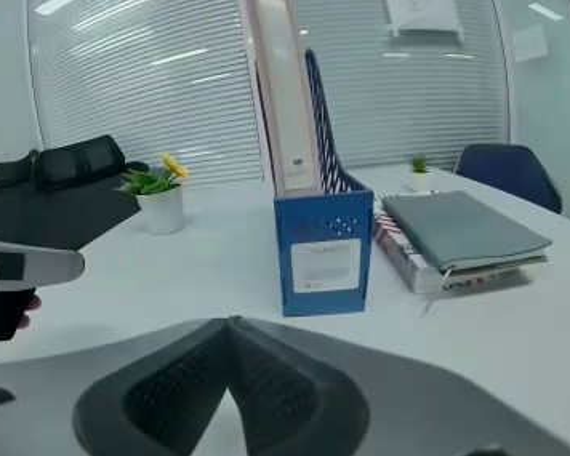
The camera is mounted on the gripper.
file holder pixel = [325, 248]
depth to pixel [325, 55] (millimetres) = 741
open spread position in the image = can't see any open spread
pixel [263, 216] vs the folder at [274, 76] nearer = folder at [274, 76]
